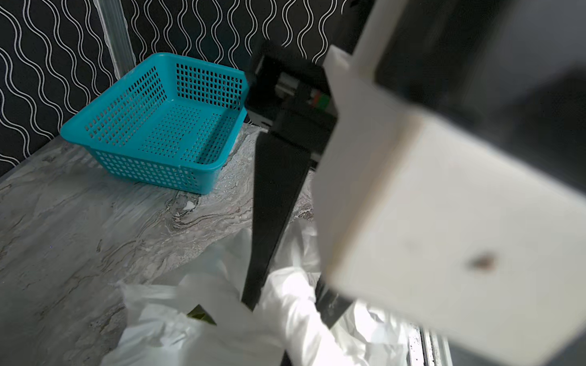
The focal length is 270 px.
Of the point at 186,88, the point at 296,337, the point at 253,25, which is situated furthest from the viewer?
the point at 186,88

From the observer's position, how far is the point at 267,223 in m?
0.121

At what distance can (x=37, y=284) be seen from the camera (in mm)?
398

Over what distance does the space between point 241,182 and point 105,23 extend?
0.482 meters

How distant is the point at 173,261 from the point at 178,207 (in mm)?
106

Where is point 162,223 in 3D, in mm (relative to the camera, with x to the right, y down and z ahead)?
(-227, 67, 494)

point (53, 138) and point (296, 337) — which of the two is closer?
point (296, 337)

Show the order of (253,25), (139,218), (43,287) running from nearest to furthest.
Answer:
(43,287)
(139,218)
(253,25)

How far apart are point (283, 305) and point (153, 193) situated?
51.3 centimetres

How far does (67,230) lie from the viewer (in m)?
0.457

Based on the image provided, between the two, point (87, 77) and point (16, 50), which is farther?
point (87, 77)

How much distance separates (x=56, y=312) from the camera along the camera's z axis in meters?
0.378

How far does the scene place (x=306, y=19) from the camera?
23.61 inches

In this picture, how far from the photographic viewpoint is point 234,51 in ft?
2.230

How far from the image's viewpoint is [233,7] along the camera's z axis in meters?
0.621

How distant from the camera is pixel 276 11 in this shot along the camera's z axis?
1.986 feet

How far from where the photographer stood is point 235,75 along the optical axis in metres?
0.691

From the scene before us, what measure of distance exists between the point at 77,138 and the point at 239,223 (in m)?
0.282

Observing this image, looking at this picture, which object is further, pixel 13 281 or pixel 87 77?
pixel 87 77

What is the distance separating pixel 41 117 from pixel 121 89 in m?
0.160

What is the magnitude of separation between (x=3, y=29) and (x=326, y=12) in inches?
22.21

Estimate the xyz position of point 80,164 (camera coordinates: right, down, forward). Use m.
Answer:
(-0.404, -0.032, 0.553)

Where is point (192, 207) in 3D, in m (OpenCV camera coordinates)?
(-0.187, 0.045, 0.524)
